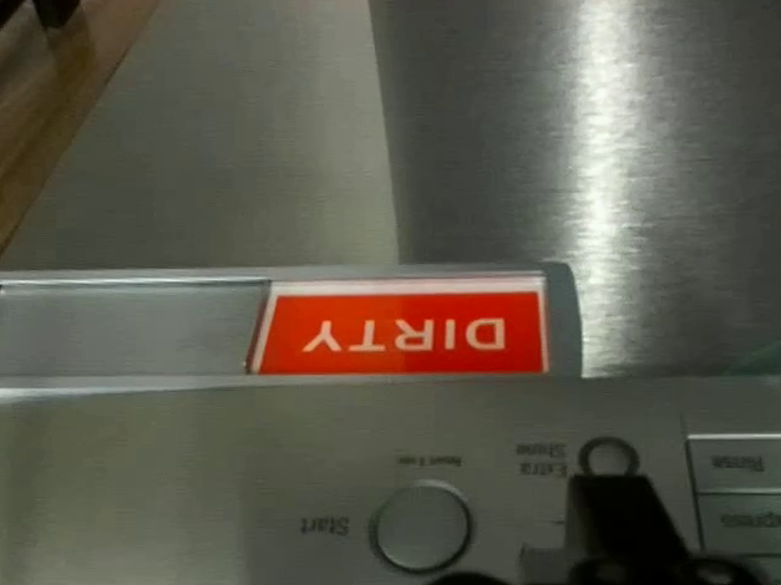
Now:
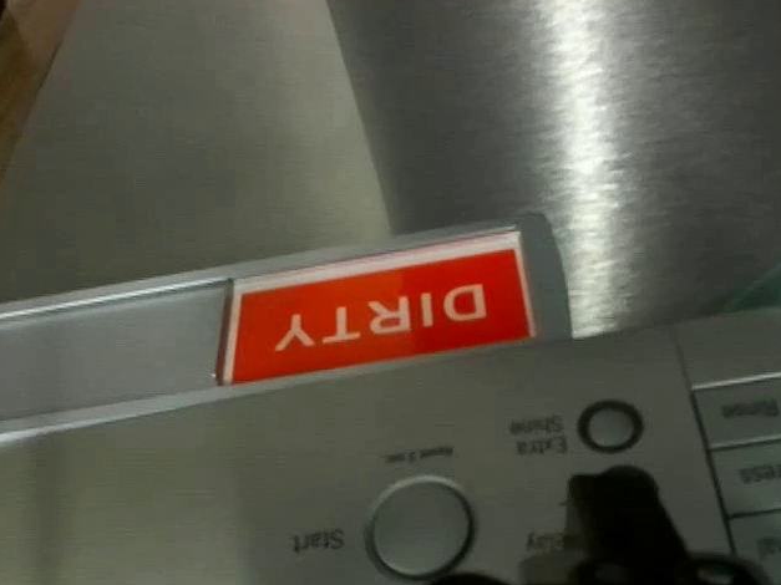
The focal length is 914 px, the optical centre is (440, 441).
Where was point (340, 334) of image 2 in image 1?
[366, 344]
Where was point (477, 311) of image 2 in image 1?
[496, 343]
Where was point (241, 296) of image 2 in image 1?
[276, 297]
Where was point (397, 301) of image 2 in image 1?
[423, 323]
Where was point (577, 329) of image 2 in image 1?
[586, 371]
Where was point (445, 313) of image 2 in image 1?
[466, 339]
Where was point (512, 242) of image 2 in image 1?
[536, 285]
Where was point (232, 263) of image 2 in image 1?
[270, 266]
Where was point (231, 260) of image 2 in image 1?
[268, 264]
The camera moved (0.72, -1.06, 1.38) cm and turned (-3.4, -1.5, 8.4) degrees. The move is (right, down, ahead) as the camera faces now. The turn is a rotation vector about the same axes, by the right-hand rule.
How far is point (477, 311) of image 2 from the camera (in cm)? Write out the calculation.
Same point in image 1: (496, 343)
Lens distortion: small
Corrected for the turn = (496, 343) rotated by (3.4, 1.5, -8.4) degrees = (501, 279)
Disparity in y = 279 - 311 = -32 px
Pixels from centre = 279 - 441 = -162 px
Depth = (focal length * move down - pixels from centre * move ahead) / disparity = (914 * (-1.06) - (-162) * 1.38) / (-32) = (-968.84 - (-223.56)) / (-32) = -745.28 / (-32) = 23.3 cm
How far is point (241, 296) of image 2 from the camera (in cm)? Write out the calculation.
Same point in image 1: (276, 297)
Lens distortion: small
Corrected for the turn = (276, 297) rotated by (3.4, 1.5, -8.4) degrees = (276, 266)
Disparity in x = 276 - 241 = 35 px
Pixels from centre = 276 - 440 = -164 px
Depth = (focal length * move right - pixels from centre * move ahead) / disparity = (914 * 0.72 - (-164) * 1.38) / 35 = (658.08 - (-226.32)) / 35 = 884.4 / 35 = 25.3 cm
